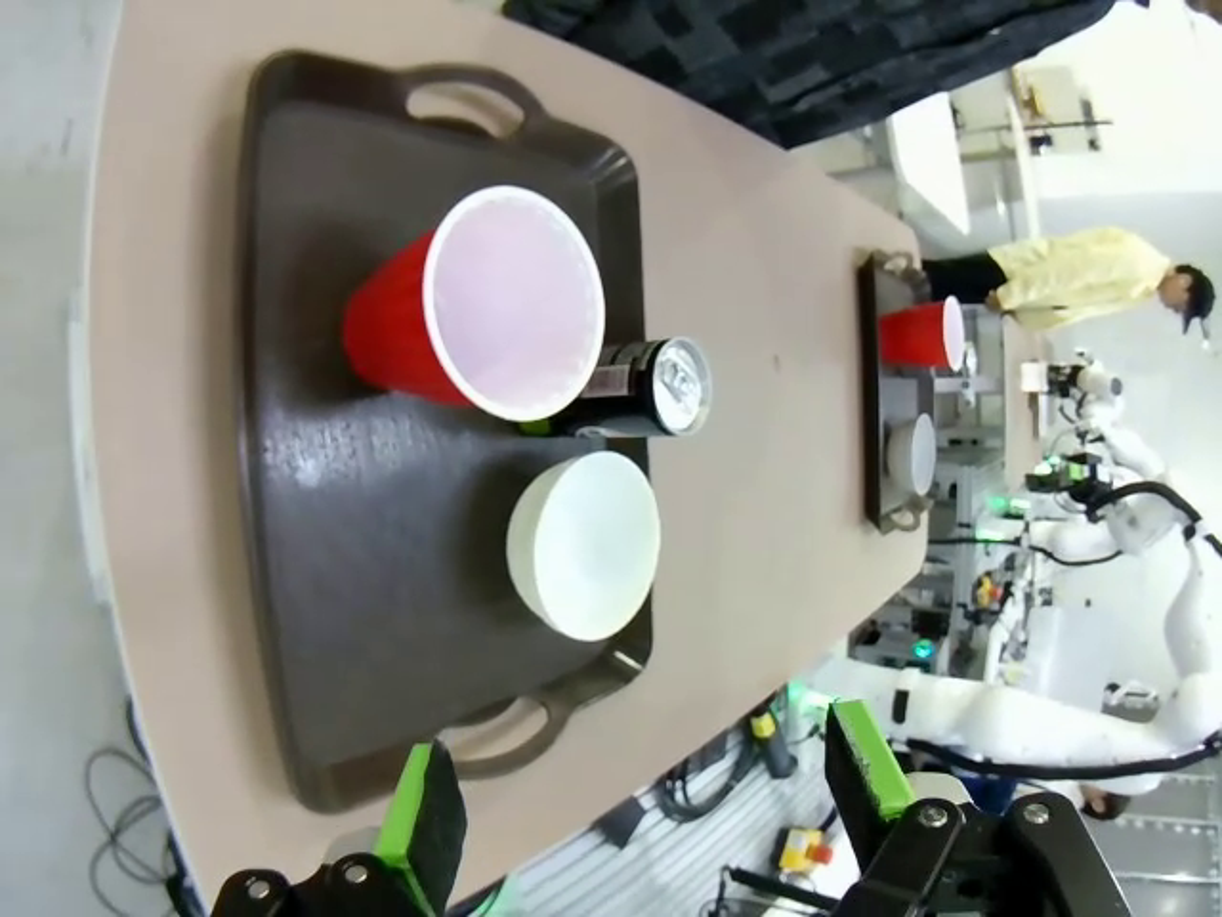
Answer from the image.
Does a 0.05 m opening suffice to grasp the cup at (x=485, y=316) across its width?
no
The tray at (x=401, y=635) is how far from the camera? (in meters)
~0.387 m
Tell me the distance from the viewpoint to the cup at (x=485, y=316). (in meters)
~0.345 m
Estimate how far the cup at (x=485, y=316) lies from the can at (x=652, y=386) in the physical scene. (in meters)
~0.092 m
